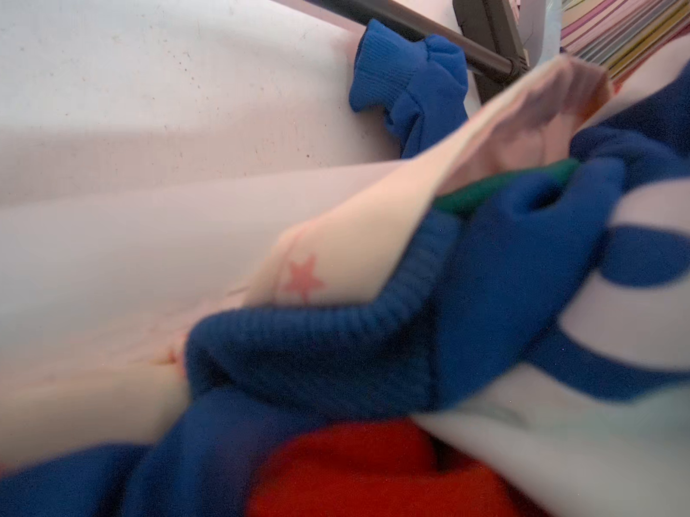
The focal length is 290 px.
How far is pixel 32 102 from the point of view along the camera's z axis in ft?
0.343

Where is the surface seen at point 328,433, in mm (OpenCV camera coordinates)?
(-4, 37, 65)

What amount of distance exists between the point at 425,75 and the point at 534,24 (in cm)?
25.2

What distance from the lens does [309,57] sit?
19.3 centimetres

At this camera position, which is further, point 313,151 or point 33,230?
point 313,151

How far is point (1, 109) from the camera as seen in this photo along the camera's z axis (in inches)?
3.89

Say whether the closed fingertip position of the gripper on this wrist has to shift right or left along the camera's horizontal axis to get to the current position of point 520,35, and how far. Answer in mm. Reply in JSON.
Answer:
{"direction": "right", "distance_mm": 207}

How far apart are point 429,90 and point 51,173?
0.664ft

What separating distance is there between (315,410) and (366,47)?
8.03 inches

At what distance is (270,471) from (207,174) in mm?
125

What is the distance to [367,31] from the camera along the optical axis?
0.629 ft

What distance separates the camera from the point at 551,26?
33.3 cm

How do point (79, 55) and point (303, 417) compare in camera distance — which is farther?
point (79, 55)

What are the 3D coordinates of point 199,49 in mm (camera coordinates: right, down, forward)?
(-79, -106, 148)

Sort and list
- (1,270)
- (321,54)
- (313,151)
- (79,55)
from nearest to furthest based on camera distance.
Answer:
(1,270)
(79,55)
(313,151)
(321,54)

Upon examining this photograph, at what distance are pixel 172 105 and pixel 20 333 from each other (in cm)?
10.9

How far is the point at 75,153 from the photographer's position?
0.360ft

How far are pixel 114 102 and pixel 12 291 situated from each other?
0.272 feet

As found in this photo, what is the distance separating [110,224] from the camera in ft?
0.375

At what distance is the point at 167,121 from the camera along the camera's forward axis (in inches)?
5.23

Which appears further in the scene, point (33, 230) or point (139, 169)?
point (139, 169)

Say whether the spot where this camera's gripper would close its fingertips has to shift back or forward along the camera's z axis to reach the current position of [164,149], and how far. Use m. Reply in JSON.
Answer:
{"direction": "forward", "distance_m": 0.034}

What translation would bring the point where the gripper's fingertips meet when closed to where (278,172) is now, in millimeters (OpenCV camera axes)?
(-30, -96, 67)

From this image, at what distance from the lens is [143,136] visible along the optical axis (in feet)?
0.412

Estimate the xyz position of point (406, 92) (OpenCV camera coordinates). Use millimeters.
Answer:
(39, -100, 190)

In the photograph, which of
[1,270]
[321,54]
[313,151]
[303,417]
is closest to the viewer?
[303,417]

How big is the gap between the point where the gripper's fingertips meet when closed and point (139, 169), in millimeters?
124
